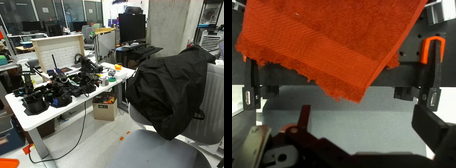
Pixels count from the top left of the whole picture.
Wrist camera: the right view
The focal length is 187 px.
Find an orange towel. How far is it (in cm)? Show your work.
Position in the image: (324, 33)
Opposite edges: (238, 51), (397, 51)
Size in pixels = 397 − 238 = 159 px
Real size ≈ 22.4 cm
Depth = focal length × real size ÷ size in pixels = 187 × 22.4 ÷ 159 = 26.3 cm
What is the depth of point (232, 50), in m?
0.304
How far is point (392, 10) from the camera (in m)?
0.253
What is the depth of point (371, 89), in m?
0.542
